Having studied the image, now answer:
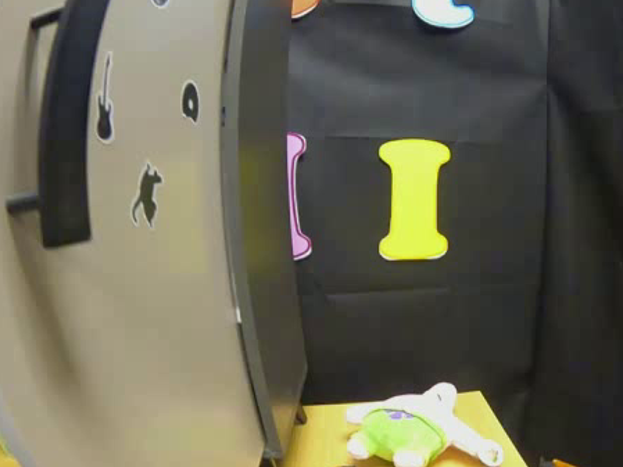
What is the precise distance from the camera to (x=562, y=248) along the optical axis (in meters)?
0.859

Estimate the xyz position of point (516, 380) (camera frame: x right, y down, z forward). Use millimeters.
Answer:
(506, 425, 977)

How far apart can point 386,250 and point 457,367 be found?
374mm

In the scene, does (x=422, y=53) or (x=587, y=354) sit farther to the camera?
(x=422, y=53)

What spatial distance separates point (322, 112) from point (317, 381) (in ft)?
2.189

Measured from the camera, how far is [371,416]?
0.643 m

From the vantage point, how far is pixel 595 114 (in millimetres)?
739

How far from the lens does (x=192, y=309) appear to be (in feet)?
1.227

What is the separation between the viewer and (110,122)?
0.253m

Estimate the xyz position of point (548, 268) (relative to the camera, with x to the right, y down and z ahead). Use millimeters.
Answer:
(531, 84, 894)

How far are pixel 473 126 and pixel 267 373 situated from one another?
2.420 feet

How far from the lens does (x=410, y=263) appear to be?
0.942 m

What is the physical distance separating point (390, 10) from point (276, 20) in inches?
16.26

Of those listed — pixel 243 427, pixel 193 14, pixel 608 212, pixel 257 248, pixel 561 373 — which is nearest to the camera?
pixel 193 14

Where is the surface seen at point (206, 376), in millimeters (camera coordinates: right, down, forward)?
(-102, 141, 378)

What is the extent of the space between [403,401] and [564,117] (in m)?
0.763

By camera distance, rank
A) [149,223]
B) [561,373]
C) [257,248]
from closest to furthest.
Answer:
[149,223]
[257,248]
[561,373]

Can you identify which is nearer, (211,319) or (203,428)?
(203,428)

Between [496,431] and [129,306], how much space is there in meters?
0.659

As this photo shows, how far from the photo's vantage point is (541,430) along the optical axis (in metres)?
0.906

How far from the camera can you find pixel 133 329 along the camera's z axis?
272 millimetres

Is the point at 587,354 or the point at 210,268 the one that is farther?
the point at 587,354

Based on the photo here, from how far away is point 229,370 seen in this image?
1.458 feet
